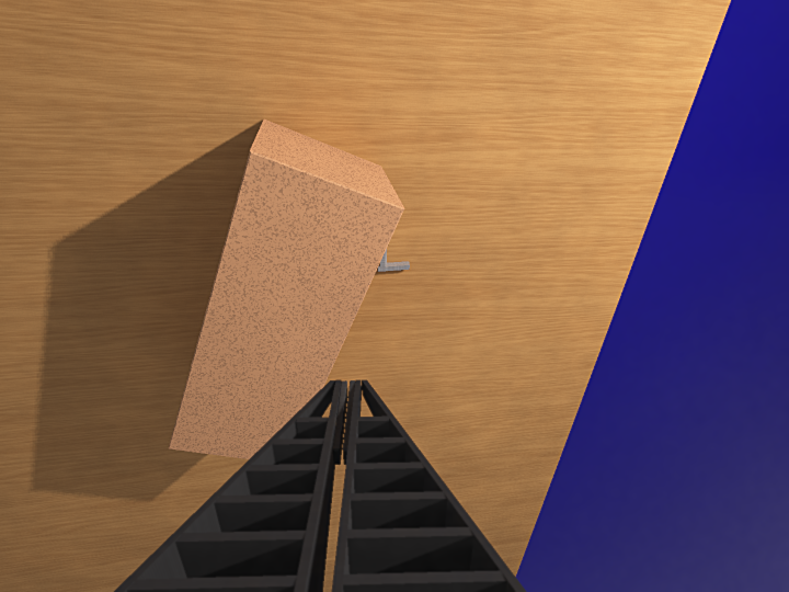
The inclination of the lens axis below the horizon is 57 deg.
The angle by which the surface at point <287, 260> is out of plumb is 90 deg.
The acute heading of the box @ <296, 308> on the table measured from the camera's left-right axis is 66 deg.
